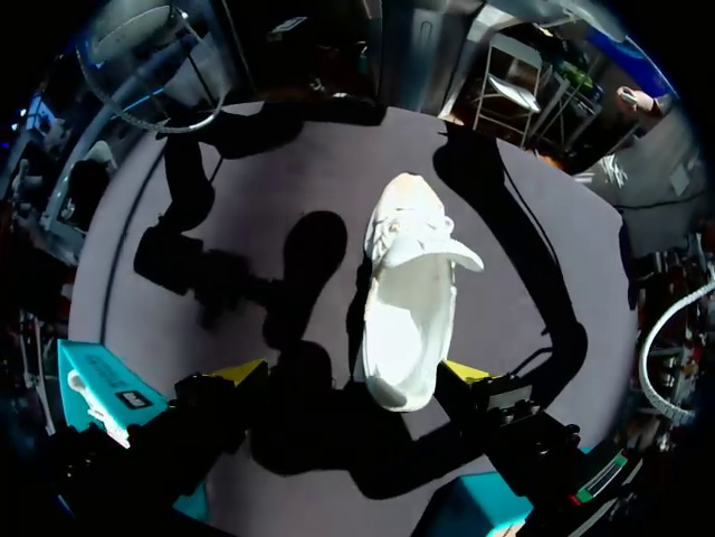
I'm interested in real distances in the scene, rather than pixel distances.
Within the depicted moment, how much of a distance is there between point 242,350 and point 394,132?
441 millimetres

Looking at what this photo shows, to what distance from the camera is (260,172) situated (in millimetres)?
357

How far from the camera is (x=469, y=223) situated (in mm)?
333

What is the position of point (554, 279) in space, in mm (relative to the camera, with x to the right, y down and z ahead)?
(355, 9, 310)

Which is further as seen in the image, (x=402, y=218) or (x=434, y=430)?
(x=434, y=430)

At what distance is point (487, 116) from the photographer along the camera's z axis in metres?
1.269

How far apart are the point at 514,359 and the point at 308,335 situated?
30.6 cm

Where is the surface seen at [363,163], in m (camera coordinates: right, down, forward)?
(0.014, -0.179, 0.357)

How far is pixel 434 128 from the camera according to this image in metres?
0.382

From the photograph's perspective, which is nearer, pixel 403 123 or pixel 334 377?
pixel 334 377

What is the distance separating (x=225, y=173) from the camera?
1.184 ft

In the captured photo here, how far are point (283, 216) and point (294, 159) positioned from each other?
0.369 feet

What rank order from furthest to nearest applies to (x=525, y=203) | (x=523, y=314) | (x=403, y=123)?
(x=403, y=123) → (x=525, y=203) → (x=523, y=314)

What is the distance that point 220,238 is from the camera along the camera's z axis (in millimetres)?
331

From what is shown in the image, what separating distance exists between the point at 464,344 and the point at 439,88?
75.6 centimetres

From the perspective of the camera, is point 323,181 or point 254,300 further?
point 323,181

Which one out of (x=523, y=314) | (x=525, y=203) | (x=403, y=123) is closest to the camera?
(x=523, y=314)

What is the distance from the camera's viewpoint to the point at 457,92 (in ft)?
1.982

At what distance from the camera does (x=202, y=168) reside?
1.208 ft

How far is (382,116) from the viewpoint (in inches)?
15.23

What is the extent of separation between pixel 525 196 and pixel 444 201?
19.0cm

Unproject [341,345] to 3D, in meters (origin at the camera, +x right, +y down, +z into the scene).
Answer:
(-0.018, 0.091, 0.294)

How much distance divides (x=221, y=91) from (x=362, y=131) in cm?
175.5
